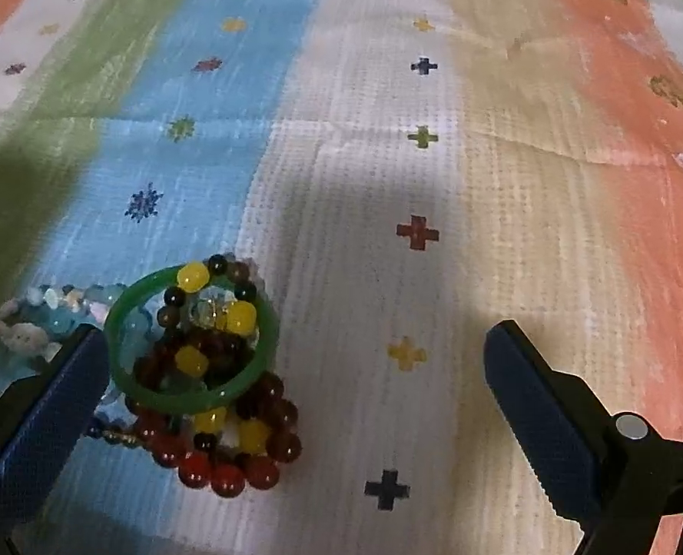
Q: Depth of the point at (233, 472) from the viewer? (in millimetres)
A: Roughly 167 millimetres.
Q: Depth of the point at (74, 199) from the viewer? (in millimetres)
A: Roughly 237 millimetres.
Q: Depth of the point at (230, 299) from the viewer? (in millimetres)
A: Roughly 198 millimetres.
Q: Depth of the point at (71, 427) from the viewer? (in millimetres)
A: Roughly 86 millimetres.
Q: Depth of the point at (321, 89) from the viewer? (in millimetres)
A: Roughly 265 millimetres.
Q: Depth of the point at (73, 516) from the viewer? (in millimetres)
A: Roughly 161 millimetres.
